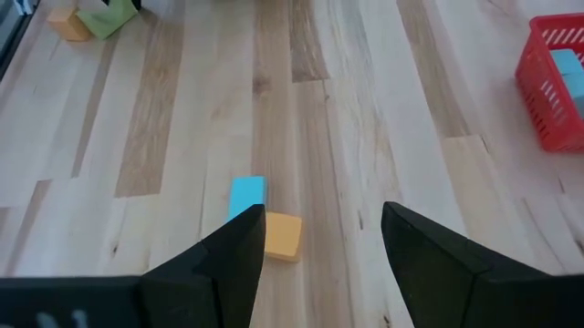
**Question:** Which one is the hand closer to, the red bin at (558, 28) or the orange block at (283, 224)?
**Answer:** orange block

**Question:** Looking down the gripper's axis, how far ahead of the tips is the light-blue block at (248, 186) (cm)? Leave out the unit.
**Answer:** 13.4

**Question:** Side offset from my fingertips to the light-blue block at (248, 186) (cm)?
**Answer:** 5.2 to the left

